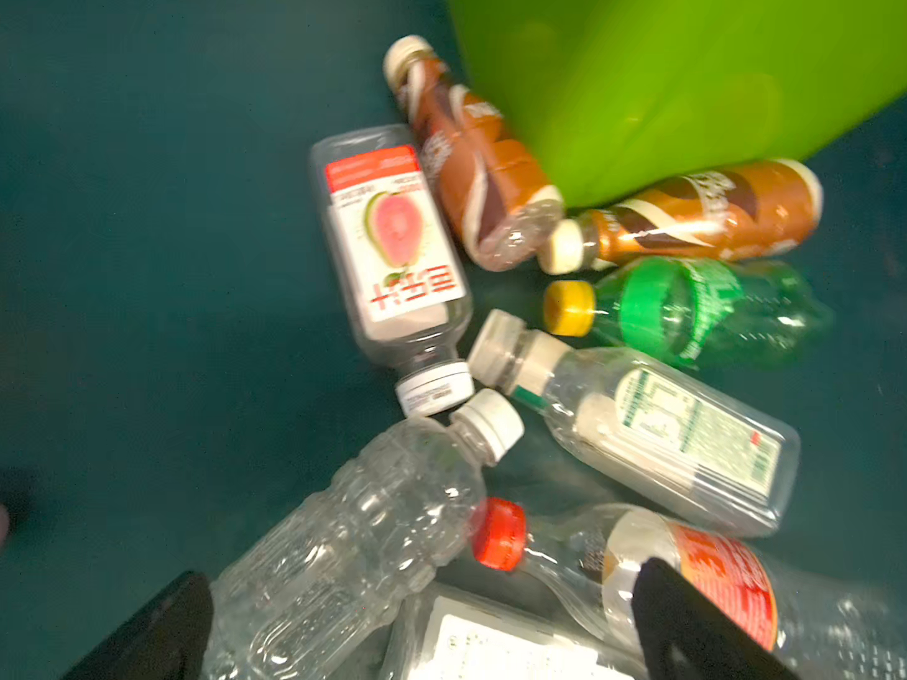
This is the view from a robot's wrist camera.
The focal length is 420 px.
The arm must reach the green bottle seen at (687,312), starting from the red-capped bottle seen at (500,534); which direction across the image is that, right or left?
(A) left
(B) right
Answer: B
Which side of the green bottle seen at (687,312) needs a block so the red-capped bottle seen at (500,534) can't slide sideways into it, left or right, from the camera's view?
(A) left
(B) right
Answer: A
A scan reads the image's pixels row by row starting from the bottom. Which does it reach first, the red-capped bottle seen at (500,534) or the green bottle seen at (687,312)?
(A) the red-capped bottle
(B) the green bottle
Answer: A
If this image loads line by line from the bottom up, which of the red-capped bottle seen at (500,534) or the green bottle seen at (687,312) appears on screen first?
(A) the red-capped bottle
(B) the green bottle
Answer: A
